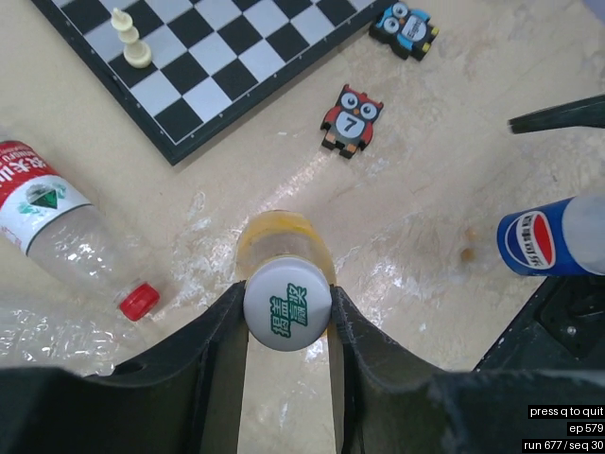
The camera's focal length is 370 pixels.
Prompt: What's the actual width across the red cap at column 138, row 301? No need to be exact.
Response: 2 centimeters.

